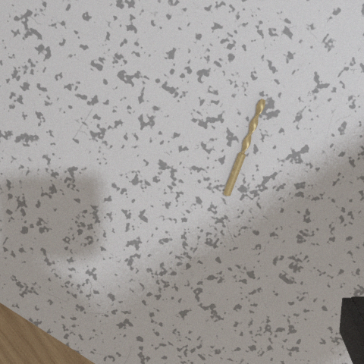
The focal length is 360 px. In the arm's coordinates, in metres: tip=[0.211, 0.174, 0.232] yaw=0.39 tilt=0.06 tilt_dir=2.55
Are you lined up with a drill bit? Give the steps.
Drill bit: at (244, 149)
Spot straight below the gripper: (214, 189)
Error right in the picture ≈ 0.019 m
Error up in the picture ≈ 0.027 m
Picture right, in the arm's axes = (cos(yaw), sin(yaw)) = (cos(0.39), sin(0.39)) = (0.925, 0.380)
Picture up, in the arm's axes = (-sin(yaw), cos(yaw)) = (-0.380, 0.925)
Move = error right × picture right + error up × picture up = 0.019 × (0.925, 0.380) + 0.027 × (-0.380, 0.925) = (0.007, 0.032) m
Target = tip + move = (0.211, 0.174) + (0.007, 0.032) = (0.218, 0.206) m
Distance to move = √(0.007² + 0.032²) = 0.033 m
Lined up (within 0.02 m)? 0.033 ≥ 0.02, so no
